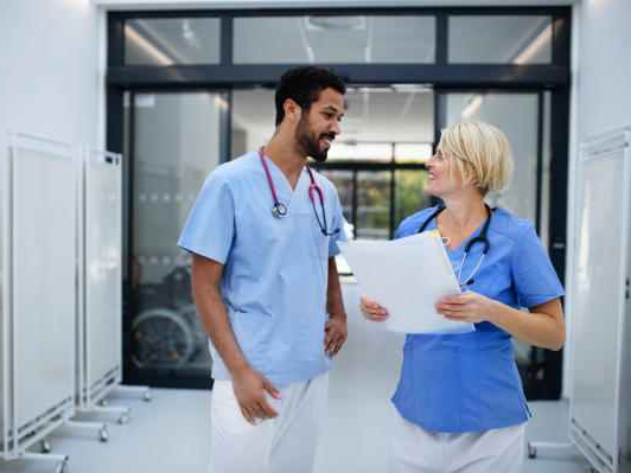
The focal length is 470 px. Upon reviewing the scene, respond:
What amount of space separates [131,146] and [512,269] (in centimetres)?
301

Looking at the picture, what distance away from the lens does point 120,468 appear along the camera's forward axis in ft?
7.39

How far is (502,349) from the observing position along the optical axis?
1086 millimetres

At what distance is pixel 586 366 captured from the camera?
2.35 metres

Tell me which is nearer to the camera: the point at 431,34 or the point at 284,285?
the point at 284,285

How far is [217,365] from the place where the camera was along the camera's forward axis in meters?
1.16

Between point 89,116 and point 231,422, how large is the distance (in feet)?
9.09

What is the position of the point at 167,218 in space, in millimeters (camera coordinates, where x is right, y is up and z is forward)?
(-1077, 130, 3376)

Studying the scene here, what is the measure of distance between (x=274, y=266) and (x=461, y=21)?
274 cm

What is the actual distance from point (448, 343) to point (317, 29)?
2.74 m

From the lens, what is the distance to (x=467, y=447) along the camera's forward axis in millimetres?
1066

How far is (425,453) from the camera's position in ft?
3.56

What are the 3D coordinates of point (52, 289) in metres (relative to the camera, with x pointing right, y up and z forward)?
(-1.34, -0.27, 2.35)

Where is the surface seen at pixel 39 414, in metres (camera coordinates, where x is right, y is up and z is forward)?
(-1.36, -0.88, 2.27)

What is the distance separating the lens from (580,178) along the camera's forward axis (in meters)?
2.48

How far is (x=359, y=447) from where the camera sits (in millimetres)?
2510

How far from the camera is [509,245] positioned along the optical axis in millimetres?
1065

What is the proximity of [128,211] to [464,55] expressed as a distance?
102 inches

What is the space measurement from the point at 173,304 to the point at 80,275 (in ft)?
2.83

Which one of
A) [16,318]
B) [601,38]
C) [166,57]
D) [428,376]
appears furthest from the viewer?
[166,57]

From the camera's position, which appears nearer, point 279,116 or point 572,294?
point 279,116

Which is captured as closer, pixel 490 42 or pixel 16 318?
pixel 16 318

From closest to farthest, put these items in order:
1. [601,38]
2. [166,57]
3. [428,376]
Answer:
[428,376]
[601,38]
[166,57]
